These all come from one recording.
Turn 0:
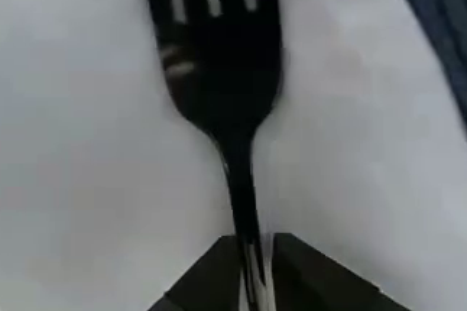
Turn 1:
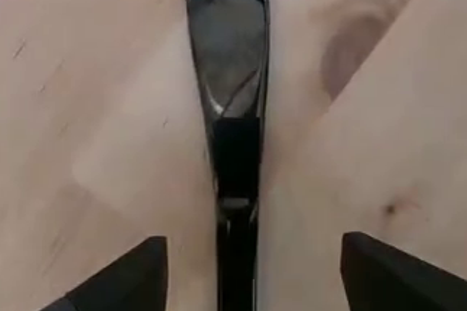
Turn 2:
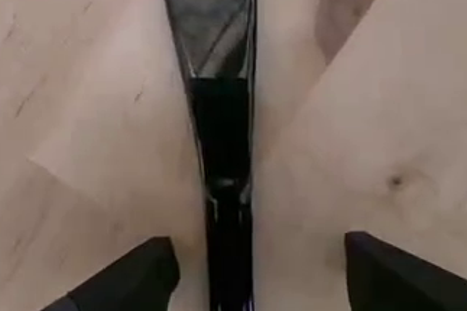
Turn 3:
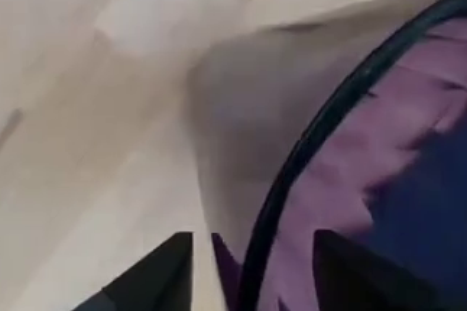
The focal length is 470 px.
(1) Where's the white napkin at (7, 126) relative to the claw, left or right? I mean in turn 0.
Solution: left
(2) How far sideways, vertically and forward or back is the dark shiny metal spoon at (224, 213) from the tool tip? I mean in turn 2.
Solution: left 0.008 meters, up 0.010 meters, forward 0.001 meters
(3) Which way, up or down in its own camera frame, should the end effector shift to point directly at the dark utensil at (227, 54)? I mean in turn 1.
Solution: up
